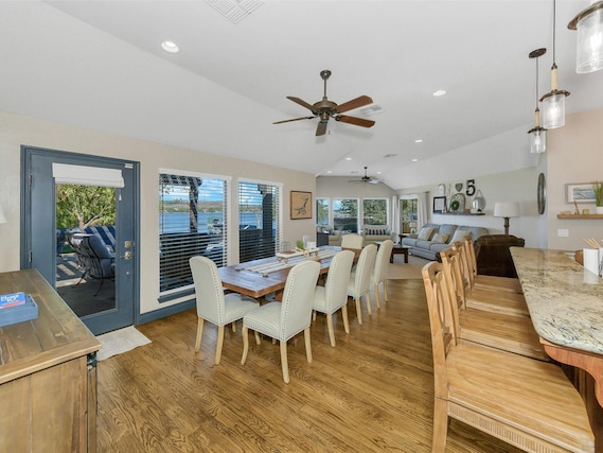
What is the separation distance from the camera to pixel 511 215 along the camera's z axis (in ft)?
18.3

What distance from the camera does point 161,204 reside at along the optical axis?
3445mm

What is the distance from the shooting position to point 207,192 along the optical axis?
403 cm

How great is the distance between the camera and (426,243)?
24.2 feet

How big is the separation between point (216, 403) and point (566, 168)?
542cm

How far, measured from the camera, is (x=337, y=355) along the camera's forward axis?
2.55 m

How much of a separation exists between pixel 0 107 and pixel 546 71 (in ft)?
17.4

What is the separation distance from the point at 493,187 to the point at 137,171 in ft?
24.5

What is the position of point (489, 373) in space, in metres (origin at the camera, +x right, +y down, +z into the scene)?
(0.92, 0.72, 1.29)

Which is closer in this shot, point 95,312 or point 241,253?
point 95,312

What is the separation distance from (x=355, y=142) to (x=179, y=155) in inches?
136

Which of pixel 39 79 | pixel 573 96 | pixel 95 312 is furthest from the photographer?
pixel 573 96

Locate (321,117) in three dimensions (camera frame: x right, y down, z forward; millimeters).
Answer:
(200, -1113, 2647)

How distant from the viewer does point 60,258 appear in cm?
267

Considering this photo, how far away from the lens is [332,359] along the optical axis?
2.49 meters

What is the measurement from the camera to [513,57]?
251 centimetres

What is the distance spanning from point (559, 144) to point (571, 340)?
456 cm

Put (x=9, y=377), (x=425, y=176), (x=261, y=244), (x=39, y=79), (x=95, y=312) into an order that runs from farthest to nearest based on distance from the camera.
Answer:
1. (x=425, y=176)
2. (x=261, y=244)
3. (x=95, y=312)
4. (x=39, y=79)
5. (x=9, y=377)

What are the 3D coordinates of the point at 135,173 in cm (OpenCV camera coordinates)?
(-206, -65, 315)

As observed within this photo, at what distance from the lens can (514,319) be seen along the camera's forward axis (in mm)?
1779

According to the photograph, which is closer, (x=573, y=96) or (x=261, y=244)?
(x=573, y=96)

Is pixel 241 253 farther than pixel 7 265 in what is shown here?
Yes

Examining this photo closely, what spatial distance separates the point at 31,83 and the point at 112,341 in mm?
2548
